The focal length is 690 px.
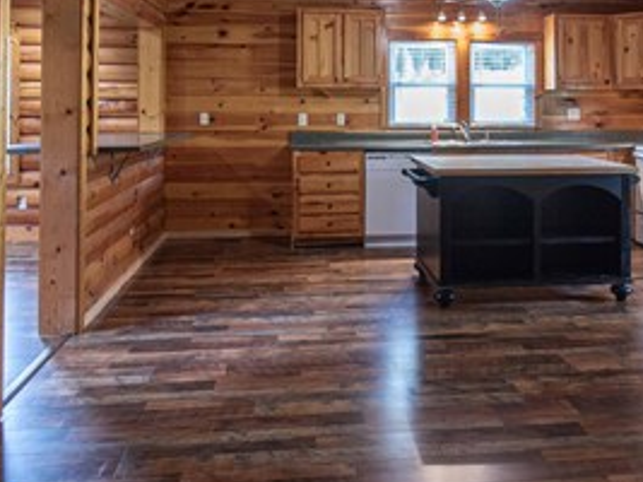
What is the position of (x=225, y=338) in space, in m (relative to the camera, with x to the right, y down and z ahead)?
(-0.53, 0.54, 4.07)

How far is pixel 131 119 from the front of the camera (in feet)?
20.2

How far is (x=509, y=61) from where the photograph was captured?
7.02 metres

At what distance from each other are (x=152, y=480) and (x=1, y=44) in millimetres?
1793

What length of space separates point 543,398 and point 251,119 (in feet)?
15.4

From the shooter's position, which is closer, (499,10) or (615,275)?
(615,275)

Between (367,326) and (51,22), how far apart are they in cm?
251

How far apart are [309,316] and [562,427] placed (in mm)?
1983

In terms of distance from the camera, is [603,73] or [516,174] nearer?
[516,174]

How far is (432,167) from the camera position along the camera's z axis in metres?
4.62

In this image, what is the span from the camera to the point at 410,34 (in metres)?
6.91

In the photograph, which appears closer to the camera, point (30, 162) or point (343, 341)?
point (343, 341)

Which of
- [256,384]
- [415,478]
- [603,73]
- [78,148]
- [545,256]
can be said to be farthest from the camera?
[603,73]

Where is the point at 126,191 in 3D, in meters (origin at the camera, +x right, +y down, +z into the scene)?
(-1.44, -0.39, 5.39)

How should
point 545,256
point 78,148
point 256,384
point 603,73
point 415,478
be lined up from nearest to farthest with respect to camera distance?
1. point 415,478
2. point 256,384
3. point 78,148
4. point 545,256
5. point 603,73

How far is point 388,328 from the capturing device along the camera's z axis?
4.16 m

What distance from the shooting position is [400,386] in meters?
3.28

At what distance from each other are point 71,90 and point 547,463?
3.08 metres

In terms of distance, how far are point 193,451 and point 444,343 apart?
1637mm

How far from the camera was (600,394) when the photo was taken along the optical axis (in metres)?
3.10

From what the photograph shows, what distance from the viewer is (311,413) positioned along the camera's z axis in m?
3.04

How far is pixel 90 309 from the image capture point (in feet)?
14.6

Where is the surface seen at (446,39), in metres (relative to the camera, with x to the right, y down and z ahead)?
(1.31, -2.09, 6.95)
